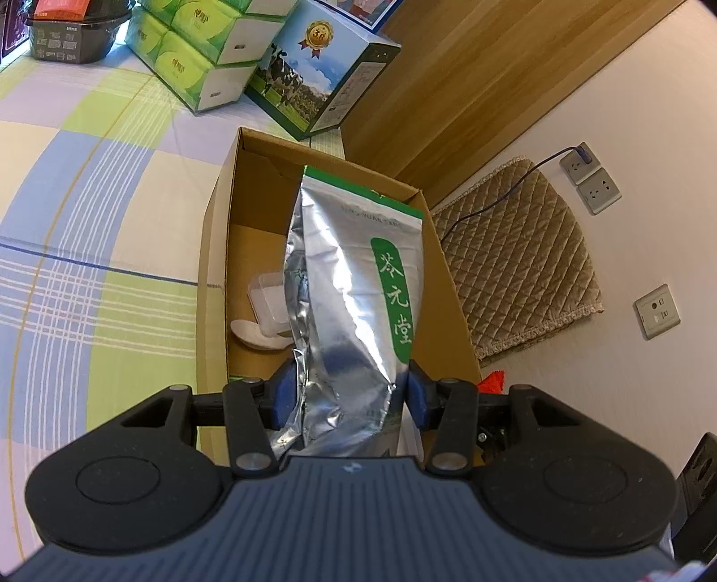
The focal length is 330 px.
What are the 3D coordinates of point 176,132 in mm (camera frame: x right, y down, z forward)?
(-233, -202, 365)

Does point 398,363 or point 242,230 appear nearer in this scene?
point 398,363

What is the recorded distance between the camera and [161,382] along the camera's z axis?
24.3 cm

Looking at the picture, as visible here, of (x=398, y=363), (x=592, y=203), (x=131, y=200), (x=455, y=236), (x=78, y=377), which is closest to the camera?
(x=398, y=363)

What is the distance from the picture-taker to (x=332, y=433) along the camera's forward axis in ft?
0.397

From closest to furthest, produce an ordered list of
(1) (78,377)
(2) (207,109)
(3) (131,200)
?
(1) (78,377) → (3) (131,200) → (2) (207,109)

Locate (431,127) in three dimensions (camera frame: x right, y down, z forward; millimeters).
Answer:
(186, -370, 709)

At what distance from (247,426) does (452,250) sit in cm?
79.8

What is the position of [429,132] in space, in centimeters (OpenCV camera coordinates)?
(18.3, -36.3, 72.4)

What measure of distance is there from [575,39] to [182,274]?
877 mm

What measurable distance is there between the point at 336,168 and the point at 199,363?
21.5 centimetres

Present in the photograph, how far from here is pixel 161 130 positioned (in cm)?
35.2

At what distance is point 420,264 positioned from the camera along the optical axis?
0.538ft

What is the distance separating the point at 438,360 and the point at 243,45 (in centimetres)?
45.0

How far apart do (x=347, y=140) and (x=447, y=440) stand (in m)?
0.747

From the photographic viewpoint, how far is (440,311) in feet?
1.046

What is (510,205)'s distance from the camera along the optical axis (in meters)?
0.704

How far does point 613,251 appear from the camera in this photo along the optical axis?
53.8cm

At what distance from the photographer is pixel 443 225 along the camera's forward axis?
83.2 cm

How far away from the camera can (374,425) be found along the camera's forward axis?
4.80 inches

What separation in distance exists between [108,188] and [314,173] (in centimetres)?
28.3

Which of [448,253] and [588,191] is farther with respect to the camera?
[448,253]

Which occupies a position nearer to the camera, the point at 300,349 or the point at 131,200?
the point at 300,349
